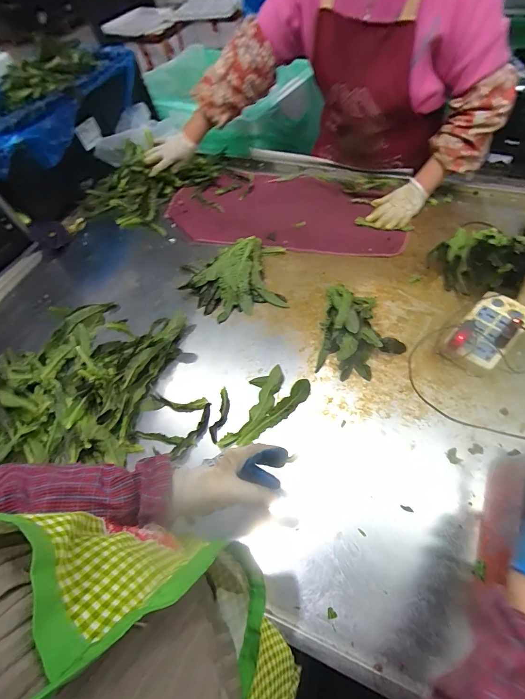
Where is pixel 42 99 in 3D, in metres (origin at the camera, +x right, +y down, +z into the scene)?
(-0.541, -0.615, 0.917)

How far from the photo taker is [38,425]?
629mm

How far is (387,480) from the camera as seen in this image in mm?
520

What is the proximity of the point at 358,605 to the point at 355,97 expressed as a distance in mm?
1022

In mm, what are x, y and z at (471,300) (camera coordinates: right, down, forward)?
(452, -101, 678)

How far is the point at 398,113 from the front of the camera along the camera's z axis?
32.15 inches

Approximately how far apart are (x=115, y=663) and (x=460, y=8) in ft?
3.58

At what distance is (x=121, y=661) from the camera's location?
0.18 metres

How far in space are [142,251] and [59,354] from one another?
0.36 m

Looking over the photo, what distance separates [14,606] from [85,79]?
1.14 metres

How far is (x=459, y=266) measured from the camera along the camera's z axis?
2.429 ft

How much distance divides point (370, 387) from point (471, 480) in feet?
0.74

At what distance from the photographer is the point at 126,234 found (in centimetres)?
94.9

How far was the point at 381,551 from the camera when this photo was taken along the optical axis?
0.46 metres

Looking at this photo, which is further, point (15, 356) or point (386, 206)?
point (386, 206)

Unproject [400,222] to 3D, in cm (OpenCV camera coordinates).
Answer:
(36.4, -32.4, 85.3)

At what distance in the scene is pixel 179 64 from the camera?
1.12m

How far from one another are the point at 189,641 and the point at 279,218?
93.5 centimetres

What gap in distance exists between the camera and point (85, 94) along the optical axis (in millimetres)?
952

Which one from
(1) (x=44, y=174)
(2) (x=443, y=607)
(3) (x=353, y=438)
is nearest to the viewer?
(2) (x=443, y=607)

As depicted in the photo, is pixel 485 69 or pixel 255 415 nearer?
pixel 255 415

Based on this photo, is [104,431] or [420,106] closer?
[104,431]

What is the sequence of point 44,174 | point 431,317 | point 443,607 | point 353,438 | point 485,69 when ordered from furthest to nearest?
point 44,174 → point 485,69 → point 431,317 → point 353,438 → point 443,607
